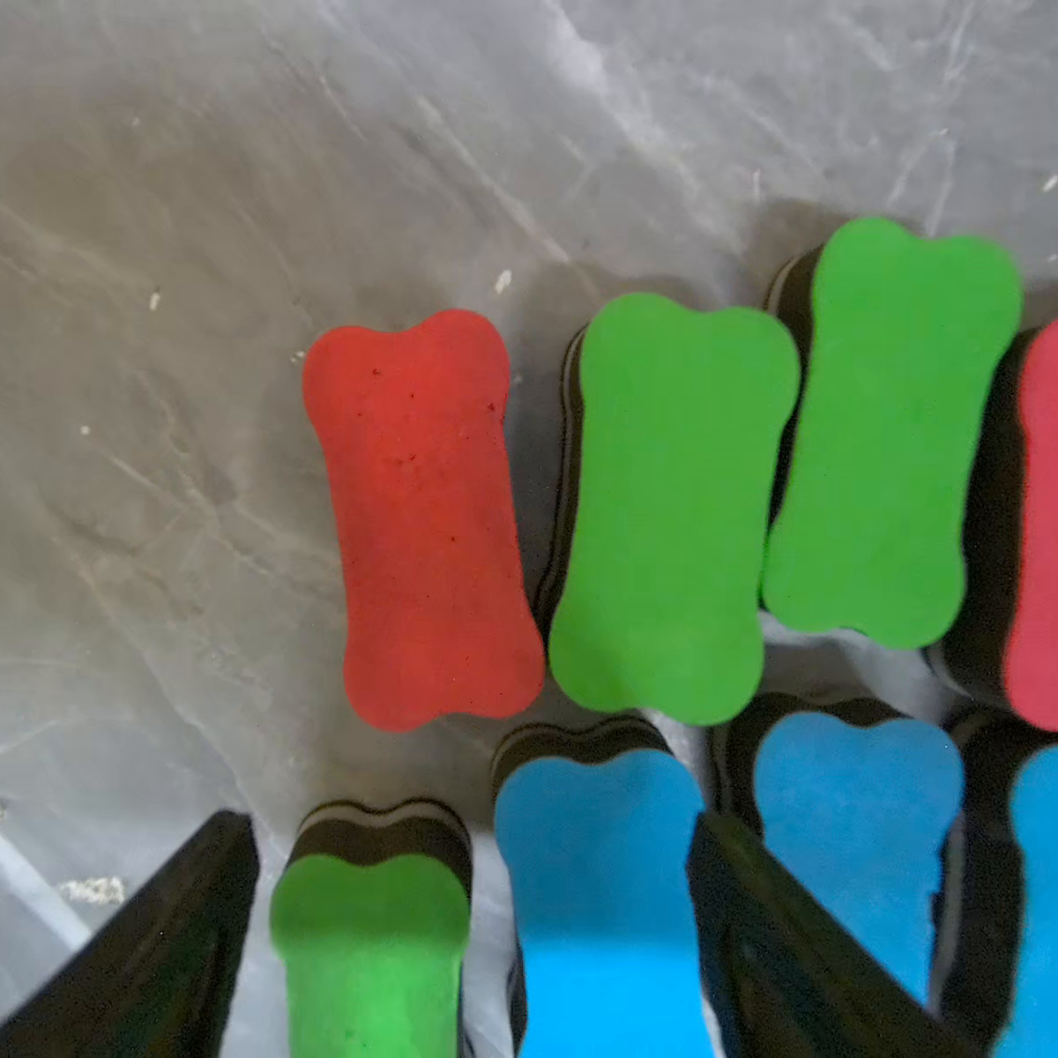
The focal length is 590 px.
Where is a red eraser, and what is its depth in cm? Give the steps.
Location: (402, 394)
Endpoints: (400, 333), (451, 712)
Size in pixels = sqrt((451 - 400)^2 + (712 - 333)^2) = 382 px
Real size ≈ 6.8 cm
Distance from the camera = focal length * real size / size in pixels = 590 * 6.8 / 382 = 10.5 cm
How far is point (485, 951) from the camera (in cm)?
13.8
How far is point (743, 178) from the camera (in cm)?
12.5
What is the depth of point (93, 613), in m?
0.132
